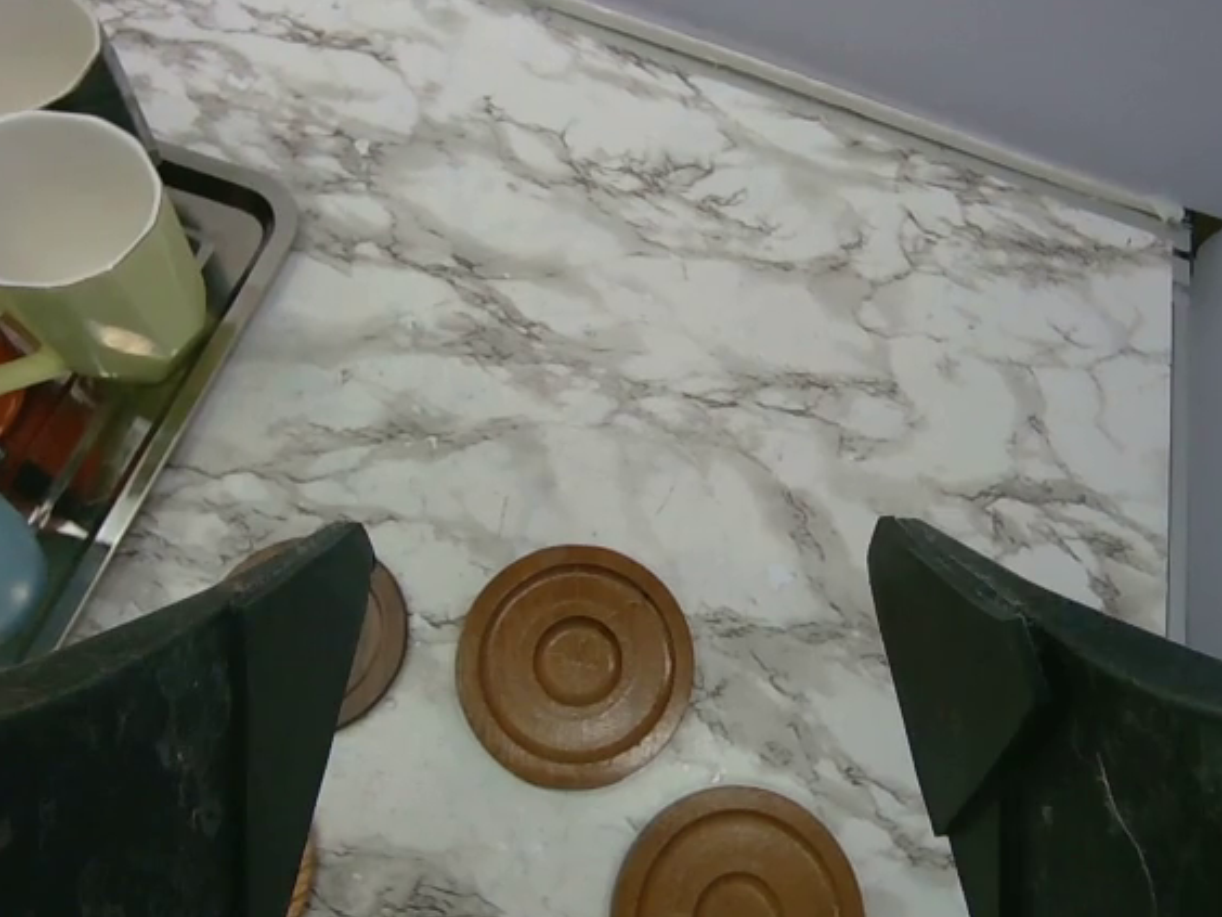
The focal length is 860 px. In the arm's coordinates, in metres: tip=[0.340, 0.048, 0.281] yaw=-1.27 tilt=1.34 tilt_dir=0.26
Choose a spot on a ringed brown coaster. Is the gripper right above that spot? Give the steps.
Ringed brown coaster: pixel (575, 651)
Where the gripper would land: (546, 725)
Gap right in the image ≈ 0.011 m
Gap up in the image ≈ 0.033 m
Image right, in the arm's axes = (cos(yaw), sin(yaw)) = (cos(-1.27), sin(-1.27)) = (0.296, -0.955)
Image up, in the arm's axes = (-sin(yaw), cos(yaw)) = (0.955, 0.296)
Move = gap right * image right + gap up * image up = 0.011 * (0.296, -0.955) + 0.033 * (0.955, 0.296) = (0.035, -0.001) m
Goal = tip + move = (0.340, 0.048) + (0.035, -0.001) = (0.375, 0.047) m
Distance to move = sqrt(0.035^2 + (-0.001)^2) = 0.035 m
Lined up (within 0.02 m)? 0.035 >= 0.02, so no
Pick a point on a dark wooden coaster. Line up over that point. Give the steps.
Dark wooden coaster: pixel (382, 642)
Where the gripper would land: (546, 725)
Gap right in the image ≈ -0.075 m
Gap up in the image ≈ 0.035 m
Image right, in the arm's axes = (cos(yaw), sin(yaw)) = (cos(-1.27), sin(-1.27)) = (0.296, -0.955)
Image up, in the arm's axes = (-sin(yaw), cos(yaw)) = (0.955, 0.296)
Move = gap right * image right + gap up * image up = -0.075 * (0.296, -0.955) + 0.035 * (0.955, 0.296) = (0.011, 0.082) m
Goal = tip + move = (0.340, 0.048) + (0.011, 0.082) = (0.351, 0.130) m
Distance to move = sqrt(0.011^2 + 0.082^2) = 0.083 m
Lined up to begin with (within 0.02 m)? 0.083 >= 0.02, so no
